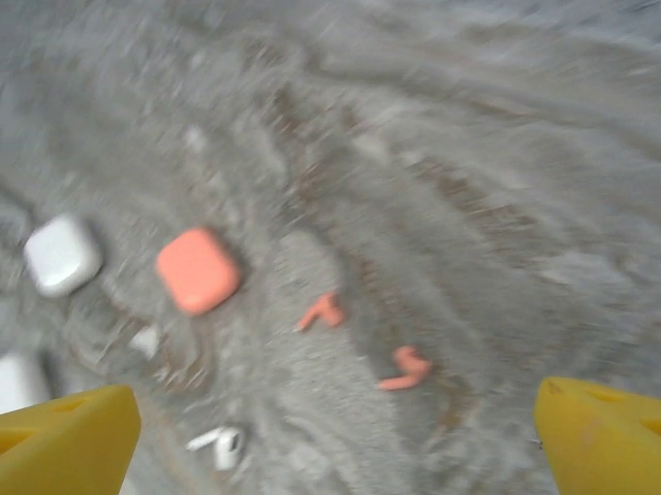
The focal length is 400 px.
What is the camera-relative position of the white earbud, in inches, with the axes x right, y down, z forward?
(-2.5, 4.4, 8.8)
